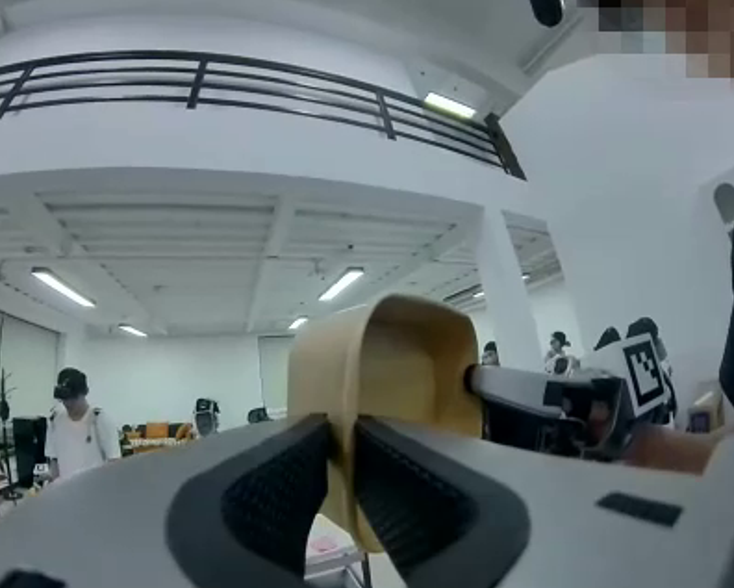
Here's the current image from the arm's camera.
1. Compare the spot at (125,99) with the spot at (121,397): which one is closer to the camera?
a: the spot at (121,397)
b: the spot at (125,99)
b
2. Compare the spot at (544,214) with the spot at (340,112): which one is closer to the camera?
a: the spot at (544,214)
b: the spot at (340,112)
b
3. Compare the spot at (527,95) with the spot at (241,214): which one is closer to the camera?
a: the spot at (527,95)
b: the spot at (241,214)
b
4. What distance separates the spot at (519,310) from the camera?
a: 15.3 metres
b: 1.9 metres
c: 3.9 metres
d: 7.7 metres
b
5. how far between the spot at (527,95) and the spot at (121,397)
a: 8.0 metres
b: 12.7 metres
a
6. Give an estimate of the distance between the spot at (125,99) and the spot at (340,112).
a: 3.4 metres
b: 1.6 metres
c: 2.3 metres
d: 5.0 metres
b
